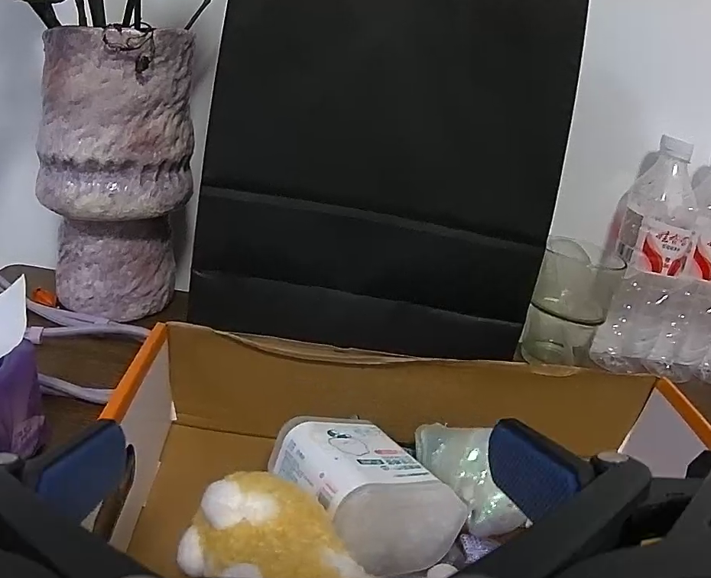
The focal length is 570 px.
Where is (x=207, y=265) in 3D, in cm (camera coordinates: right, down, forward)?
(-10.9, -1.7, 41.1)

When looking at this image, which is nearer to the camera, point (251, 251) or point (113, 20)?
point (251, 251)

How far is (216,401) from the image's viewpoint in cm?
33.4

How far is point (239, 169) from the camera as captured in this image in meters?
0.39

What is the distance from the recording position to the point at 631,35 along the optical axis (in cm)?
44.2

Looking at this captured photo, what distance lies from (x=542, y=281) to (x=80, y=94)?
41.0 cm

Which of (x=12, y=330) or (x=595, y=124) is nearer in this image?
(x=12, y=330)

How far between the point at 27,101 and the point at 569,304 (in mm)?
561

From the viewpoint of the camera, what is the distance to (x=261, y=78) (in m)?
0.37

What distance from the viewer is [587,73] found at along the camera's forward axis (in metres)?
0.46

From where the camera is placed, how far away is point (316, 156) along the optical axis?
389mm

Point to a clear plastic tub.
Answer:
[365,476]

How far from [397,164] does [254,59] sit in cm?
12.3

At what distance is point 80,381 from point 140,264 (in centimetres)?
11.9

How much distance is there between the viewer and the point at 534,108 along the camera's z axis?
14.35 inches

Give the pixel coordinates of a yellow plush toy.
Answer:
[266,526]

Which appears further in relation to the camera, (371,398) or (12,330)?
(371,398)

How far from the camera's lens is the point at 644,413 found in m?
0.35

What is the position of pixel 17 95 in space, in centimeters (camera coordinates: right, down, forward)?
(-34.2, -19.9, 48.5)
